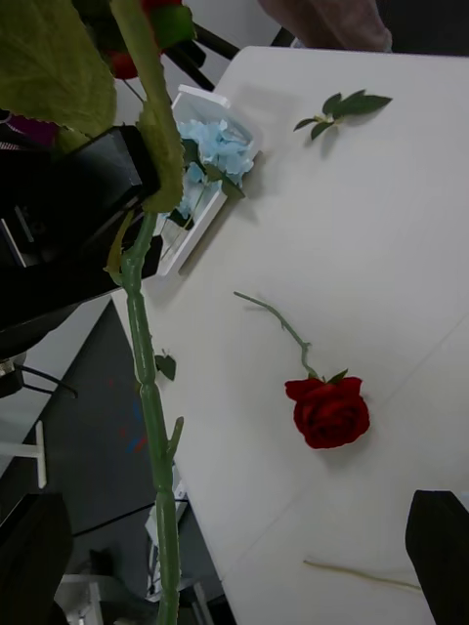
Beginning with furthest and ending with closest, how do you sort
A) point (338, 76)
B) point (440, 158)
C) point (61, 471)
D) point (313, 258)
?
point (61, 471)
point (338, 76)
point (313, 258)
point (440, 158)

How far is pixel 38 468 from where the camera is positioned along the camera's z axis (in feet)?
9.276

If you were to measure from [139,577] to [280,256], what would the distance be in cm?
175.9

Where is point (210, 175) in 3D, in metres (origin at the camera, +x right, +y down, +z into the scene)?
(-0.035, -0.257, 0.710)

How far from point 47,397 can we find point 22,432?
387 mm

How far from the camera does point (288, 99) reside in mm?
752

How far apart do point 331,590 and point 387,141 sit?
0.569 metres

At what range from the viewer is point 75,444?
259.1 centimetres

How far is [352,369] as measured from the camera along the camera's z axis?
0.470 metres

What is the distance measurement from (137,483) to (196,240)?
1.610 m

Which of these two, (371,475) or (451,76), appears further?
(451,76)

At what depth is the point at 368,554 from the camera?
0.390m

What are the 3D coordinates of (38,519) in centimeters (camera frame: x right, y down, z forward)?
(-4.4, 4.8, 8.9)

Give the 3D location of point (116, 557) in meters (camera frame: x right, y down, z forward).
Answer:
(-0.558, 1.206, 1.881)

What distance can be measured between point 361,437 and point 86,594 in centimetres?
45.2

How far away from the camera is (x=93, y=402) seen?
102.15 inches

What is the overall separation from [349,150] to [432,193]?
173 millimetres

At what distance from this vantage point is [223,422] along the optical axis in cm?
60.0

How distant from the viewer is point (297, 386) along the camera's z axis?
0.450m

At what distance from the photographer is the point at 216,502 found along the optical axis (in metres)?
0.558

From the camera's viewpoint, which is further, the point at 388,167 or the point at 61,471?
the point at 61,471

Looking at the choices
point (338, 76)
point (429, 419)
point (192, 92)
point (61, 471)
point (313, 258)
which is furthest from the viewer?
point (61, 471)

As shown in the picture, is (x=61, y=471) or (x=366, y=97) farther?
(x=61, y=471)
